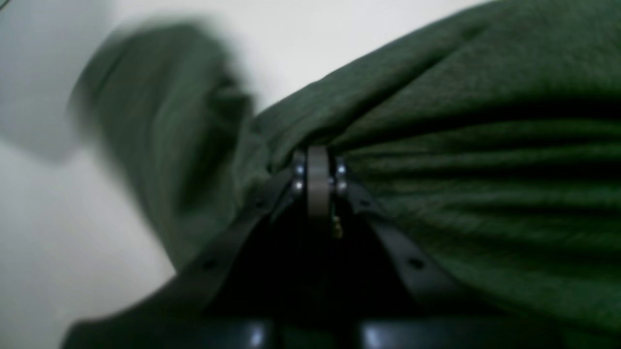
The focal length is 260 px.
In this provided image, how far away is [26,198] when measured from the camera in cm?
18.1

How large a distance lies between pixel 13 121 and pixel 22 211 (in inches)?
2.64

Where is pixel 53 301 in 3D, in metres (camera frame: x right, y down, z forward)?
(-0.175, 0.083, 0.171)

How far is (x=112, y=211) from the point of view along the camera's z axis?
17.2 cm

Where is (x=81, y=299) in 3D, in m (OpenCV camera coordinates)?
(-0.153, 0.080, 0.169)

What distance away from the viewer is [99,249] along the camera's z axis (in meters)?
0.171

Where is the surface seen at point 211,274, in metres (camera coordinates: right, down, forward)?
(-0.024, 0.022, 0.060)

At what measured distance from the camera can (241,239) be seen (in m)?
0.072

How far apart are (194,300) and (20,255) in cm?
22.0

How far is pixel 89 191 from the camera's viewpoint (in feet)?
0.576

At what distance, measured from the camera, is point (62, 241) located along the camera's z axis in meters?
0.175

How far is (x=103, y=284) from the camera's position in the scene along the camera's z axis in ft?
0.553

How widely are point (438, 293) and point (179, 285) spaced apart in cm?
5.6

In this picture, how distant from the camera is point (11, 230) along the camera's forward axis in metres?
0.180

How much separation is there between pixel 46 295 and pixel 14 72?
0.164m

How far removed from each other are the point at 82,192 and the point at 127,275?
0.214 feet

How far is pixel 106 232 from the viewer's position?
172 millimetres
